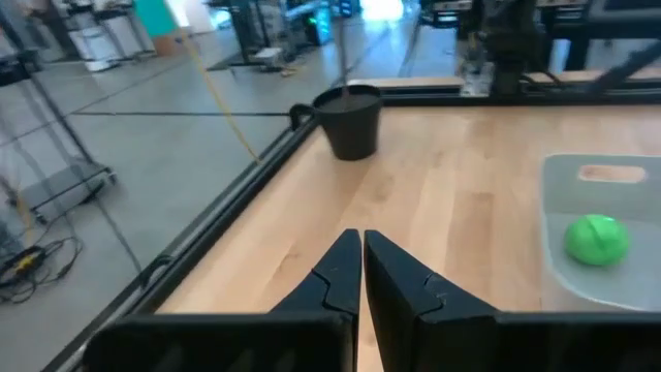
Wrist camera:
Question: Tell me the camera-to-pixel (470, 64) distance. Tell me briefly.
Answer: Pixel (470, 64) is at a depth of 0.73 metres.

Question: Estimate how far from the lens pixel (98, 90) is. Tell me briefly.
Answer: From the viewpoint of this photo, pixel (98, 90) is 5.08 metres away.

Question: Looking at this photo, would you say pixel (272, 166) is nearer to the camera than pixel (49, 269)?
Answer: yes

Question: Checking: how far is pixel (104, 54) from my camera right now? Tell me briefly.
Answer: The distance from the camera to pixel (104, 54) is 5.65 metres.

